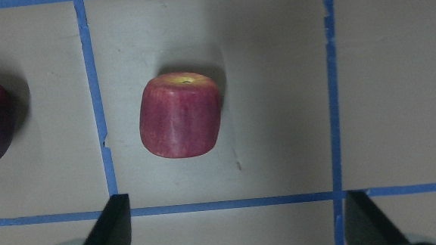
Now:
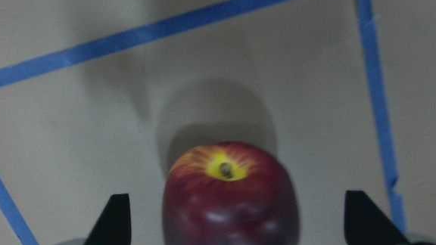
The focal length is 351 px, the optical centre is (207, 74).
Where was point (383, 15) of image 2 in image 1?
[94, 25]
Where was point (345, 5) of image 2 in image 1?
[71, 15]
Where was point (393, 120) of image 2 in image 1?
[103, 94]
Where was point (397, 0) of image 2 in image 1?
[103, 18]
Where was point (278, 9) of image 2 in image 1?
[32, 9]
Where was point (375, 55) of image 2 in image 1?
[90, 49]
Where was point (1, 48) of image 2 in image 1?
out of view
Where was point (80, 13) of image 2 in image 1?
out of view
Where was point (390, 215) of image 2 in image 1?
[106, 161]
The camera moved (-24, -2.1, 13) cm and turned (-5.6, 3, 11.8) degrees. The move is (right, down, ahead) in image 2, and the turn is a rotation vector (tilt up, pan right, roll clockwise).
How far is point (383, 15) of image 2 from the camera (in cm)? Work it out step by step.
Match in image 1: (94, 25)
Lens distortion: small
Corrected for the turn = (94, 25) rotated by (5.6, -3, -11.8) degrees = (60, 16)
Parallax in x = 60 - 383 = -323 px
Pixels from centre = 60 - 207 = -147 px
Depth = (focal length * move right - pixels from centre * move ahead) / parallax = (351 * (-24) - (-147) * 13) / (-323) = (-8424 - (-1911)) / (-323) = -6513 / (-323) = 20.2 cm
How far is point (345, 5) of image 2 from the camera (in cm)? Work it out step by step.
Match in image 1: (71, 15)
Lens distortion: small
Corrected for the turn = (71, 15) rotated by (5.6, -3, -11.8) degrees = (34, 10)
Parallax in x = 34 - 345 = -311 px
Pixels from centre = 34 - 207 = -173 px
Depth = (focal length * move right - pixels from centre * move ahead) / parallax = (351 * (-24) - (-173) * 13) / (-311) = (-8424 - (-2249)) / (-311) = -6175 / (-311) = 19.9 cm
